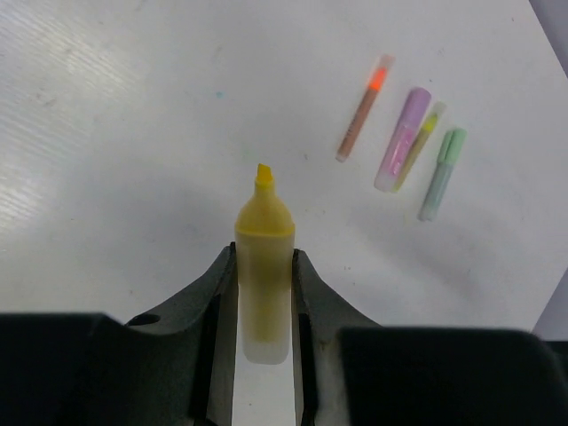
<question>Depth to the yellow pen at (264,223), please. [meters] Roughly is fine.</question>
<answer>About 0.13 m</answer>
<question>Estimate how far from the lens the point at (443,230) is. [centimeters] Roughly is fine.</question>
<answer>About 47 cm</answer>
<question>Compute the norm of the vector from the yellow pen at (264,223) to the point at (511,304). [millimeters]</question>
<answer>About 632 mm</answer>
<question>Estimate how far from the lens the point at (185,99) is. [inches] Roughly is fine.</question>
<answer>About 11 in</answer>
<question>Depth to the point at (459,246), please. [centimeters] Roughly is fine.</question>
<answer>About 49 cm</answer>
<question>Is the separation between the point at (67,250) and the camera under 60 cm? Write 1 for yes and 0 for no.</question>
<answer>1</answer>
